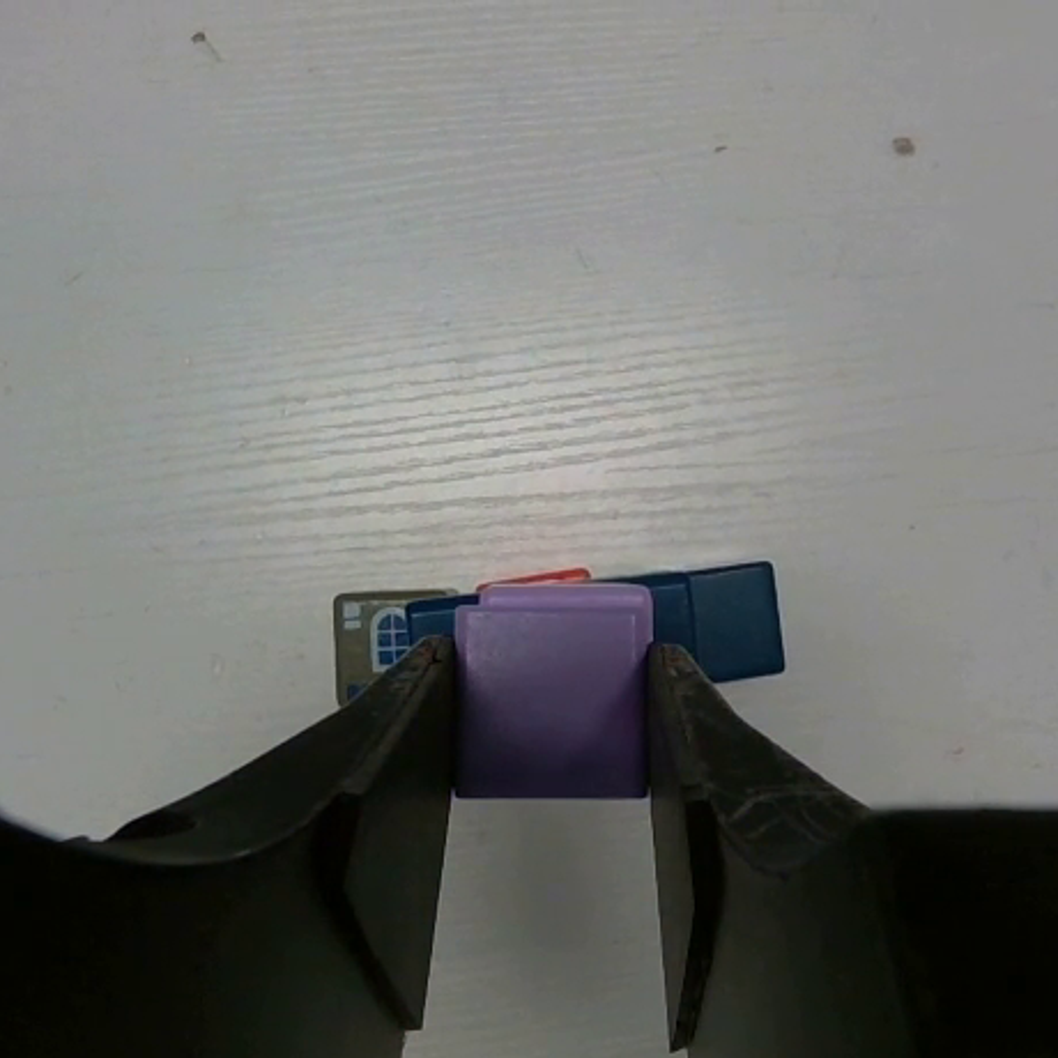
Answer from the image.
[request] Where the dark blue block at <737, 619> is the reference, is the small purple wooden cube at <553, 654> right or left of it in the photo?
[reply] left
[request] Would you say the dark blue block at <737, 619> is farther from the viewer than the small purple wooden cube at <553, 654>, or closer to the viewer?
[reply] farther
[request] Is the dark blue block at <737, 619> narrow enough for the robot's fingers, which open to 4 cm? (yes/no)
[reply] yes
